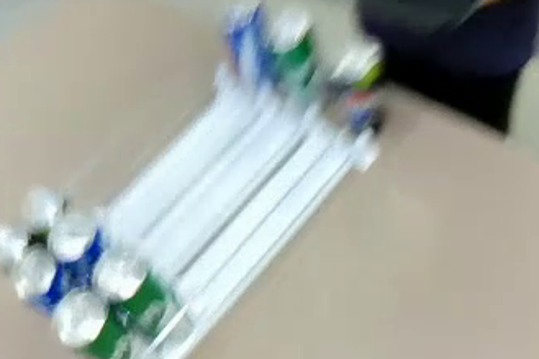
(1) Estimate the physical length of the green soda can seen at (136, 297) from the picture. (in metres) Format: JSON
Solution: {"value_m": 0.08}
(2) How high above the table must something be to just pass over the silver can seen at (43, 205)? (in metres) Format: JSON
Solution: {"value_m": 0.13}
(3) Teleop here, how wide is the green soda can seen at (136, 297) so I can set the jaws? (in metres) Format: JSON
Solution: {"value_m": 0.05}
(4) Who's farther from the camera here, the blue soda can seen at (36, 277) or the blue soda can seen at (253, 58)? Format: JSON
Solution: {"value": "blue soda can seen at (253, 58)"}
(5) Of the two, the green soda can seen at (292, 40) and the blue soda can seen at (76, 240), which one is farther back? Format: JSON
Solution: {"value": "green soda can"}
